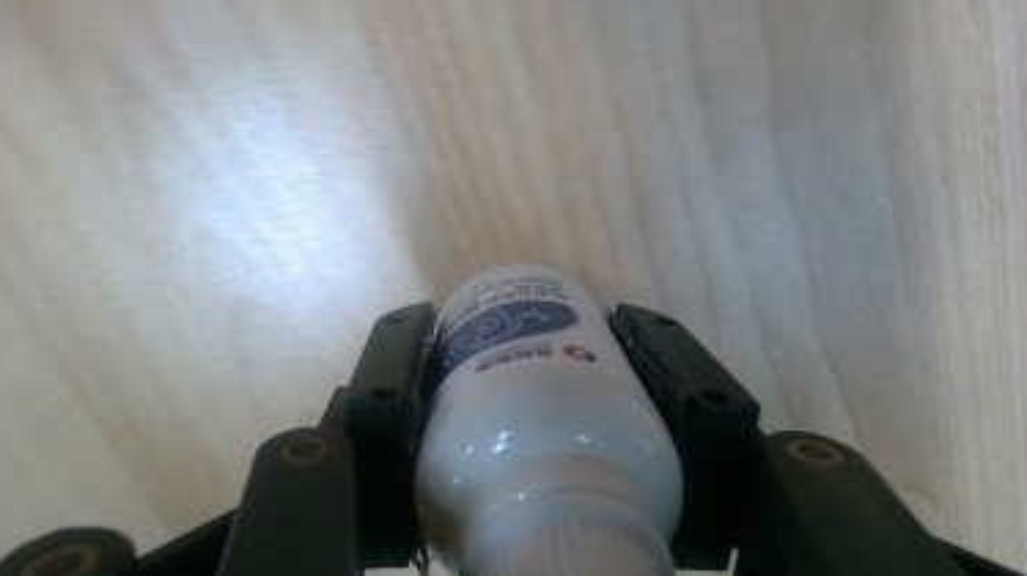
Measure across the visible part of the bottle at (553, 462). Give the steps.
True size ≈ 3.2 cm
Edges: (418, 462), (679, 462)
Apparent size = 679 - 418 = 261 px
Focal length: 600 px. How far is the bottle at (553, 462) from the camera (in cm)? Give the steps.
Distance = focal length · true size / apparent size = 600 · 3.2 / 261 = 7.4 cm
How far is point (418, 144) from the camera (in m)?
0.115
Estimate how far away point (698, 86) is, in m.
0.112
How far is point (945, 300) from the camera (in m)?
0.127
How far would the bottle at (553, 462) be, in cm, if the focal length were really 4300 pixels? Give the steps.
Distance = focal length · true size / apparent size = 4300 · 3.2 / 261 = 52.7 cm
